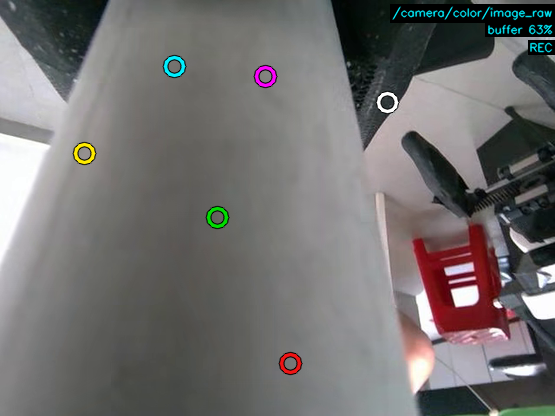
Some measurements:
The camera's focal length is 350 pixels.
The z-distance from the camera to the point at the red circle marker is 1.7 inches.
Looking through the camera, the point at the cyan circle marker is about 2.4 inches away.
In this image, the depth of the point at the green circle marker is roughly 2.0 inches.
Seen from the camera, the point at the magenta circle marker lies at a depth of 2.4 inches.
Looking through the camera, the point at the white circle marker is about 2.8 inches away.
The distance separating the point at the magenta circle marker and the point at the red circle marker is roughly 1.8 inches.
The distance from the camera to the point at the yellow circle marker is 2.1 inches.
